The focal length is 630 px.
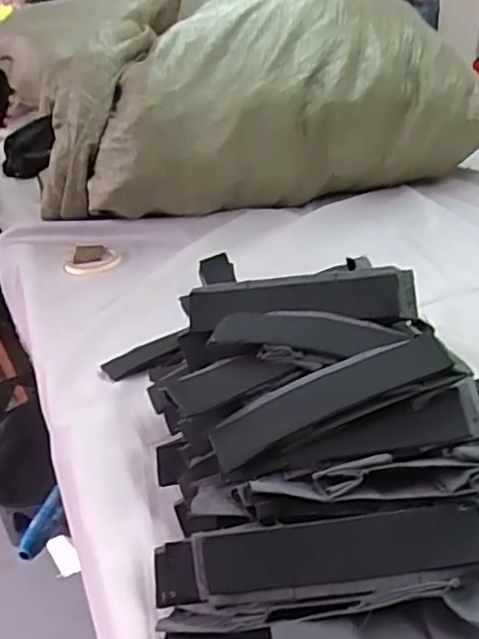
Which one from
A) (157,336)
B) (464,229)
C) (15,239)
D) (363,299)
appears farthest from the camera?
(15,239)

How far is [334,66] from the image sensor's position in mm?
1136

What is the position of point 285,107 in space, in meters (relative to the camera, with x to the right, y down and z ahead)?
(0.077, -0.355, 1.060)

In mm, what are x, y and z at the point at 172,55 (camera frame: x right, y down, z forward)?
(-115, -454, 1090)

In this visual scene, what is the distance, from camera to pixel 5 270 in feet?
3.552

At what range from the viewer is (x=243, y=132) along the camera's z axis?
102.7 centimetres

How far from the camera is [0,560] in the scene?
1.458m

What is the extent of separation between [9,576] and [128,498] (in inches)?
40.41

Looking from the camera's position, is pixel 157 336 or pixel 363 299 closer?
pixel 363 299

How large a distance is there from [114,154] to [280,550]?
2.694ft

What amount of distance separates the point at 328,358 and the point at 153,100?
69.4cm

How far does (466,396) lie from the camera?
475mm

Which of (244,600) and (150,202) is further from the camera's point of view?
(150,202)

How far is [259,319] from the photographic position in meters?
0.542

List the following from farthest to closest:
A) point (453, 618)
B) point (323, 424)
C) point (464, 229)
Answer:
point (464, 229) > point (323, 424) > point (453, 618)

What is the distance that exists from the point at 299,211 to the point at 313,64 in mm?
260

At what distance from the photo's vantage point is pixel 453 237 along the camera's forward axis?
3.334ft

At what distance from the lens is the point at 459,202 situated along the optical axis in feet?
3.812

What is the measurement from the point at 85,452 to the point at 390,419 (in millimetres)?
336

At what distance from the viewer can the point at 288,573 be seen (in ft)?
1.331

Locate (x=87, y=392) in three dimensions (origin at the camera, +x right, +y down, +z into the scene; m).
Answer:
(-0.179, 0.086, 0.745)

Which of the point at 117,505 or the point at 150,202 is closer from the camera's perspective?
the point at 117,505

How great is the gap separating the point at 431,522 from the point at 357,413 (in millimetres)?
89
